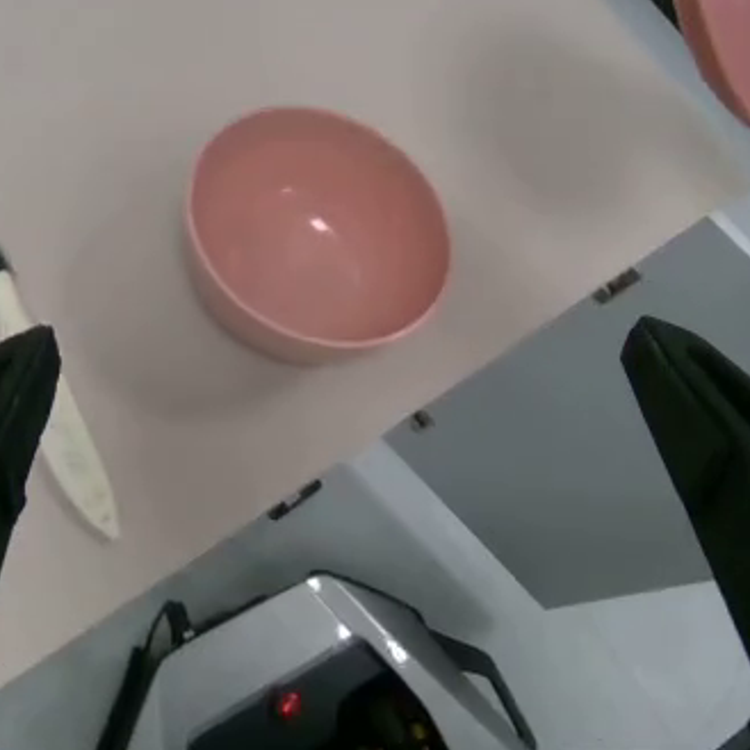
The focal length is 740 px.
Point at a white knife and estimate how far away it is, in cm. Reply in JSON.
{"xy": [71, 454], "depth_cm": 35.7}
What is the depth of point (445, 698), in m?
0.925
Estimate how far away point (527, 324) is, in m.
0.487
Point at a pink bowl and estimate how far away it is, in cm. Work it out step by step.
Position in the image: (313, 213)
Edge pixels: (190, 235), (445, 235)
Size in the image = 445 - 190 = 255 px
Real size ~ 14.0 cm
Distance = focal length * real size / size in the image = 740 * 14.0 / 255 = 40.6 cm
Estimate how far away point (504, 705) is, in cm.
98.1
